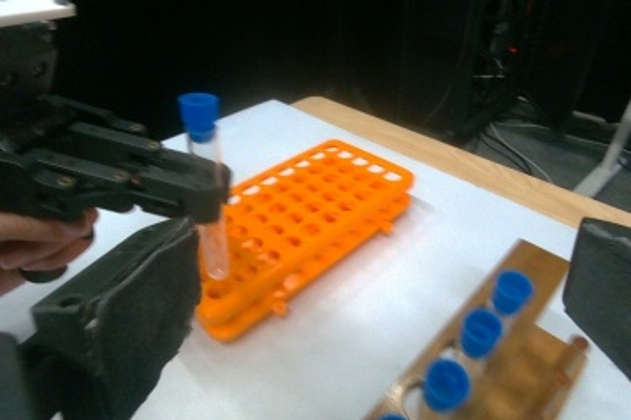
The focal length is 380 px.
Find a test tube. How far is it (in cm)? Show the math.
Position in the image: (447, 385)
Edges: (422, 388), (469, 395)
Size in the image = sqrt((469 - 422)^2 + (395 - 388)^2) = 48 px
Actual size ≈ 1.7 cm
Depth = focal length * actual size / size in the image = 380 * 1.7 / 48 = 13.5 cm
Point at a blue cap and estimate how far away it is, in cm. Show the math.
Position in the image: (199, 104)
Edges: (198, 94), (198, 141)
Size in the image = 141 - 94 = 47 px
Actual size ≈ 2.2 cm
Depth = focal length * actual size / size in the image = 380 * 2.2 / 47 = 17.8 cm
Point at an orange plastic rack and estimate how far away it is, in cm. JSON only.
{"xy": [308, 210], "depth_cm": 35.8}
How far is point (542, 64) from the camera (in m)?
1.775
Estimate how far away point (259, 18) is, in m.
1.318
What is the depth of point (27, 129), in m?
0.187
